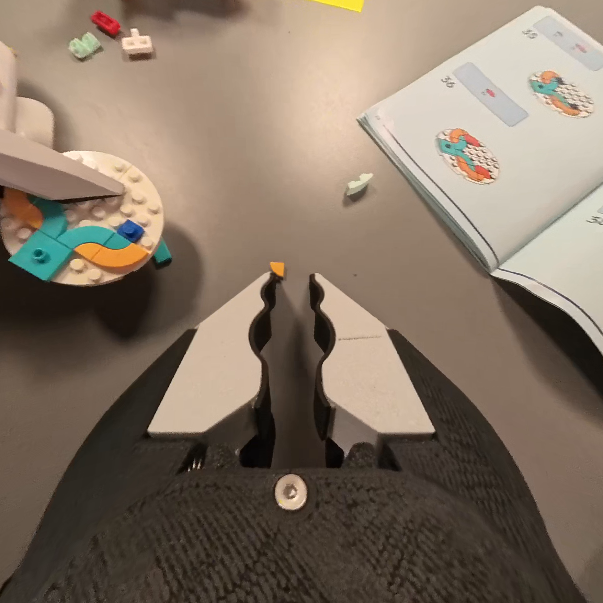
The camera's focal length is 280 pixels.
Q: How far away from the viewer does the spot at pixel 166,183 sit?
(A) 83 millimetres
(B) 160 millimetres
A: B
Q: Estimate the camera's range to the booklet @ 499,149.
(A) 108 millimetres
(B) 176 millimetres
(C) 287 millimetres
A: B
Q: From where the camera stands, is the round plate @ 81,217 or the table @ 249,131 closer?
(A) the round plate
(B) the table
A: A
